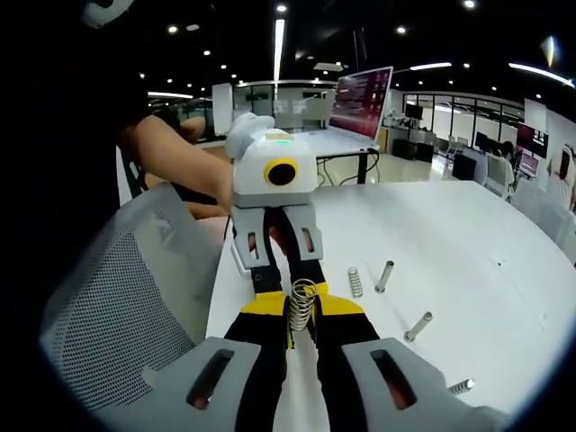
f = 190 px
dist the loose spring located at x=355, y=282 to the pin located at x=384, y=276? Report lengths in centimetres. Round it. 5
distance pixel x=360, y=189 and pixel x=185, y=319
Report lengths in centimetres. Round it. 58
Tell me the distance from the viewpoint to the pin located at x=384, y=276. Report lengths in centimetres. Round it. 24
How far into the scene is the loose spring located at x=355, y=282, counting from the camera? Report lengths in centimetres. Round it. 27
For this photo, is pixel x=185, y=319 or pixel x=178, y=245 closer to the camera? pixel x=185, y=319
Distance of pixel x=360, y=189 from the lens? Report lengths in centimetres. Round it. 60
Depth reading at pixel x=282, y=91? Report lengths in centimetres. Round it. 487
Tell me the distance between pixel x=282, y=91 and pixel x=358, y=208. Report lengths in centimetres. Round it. 570
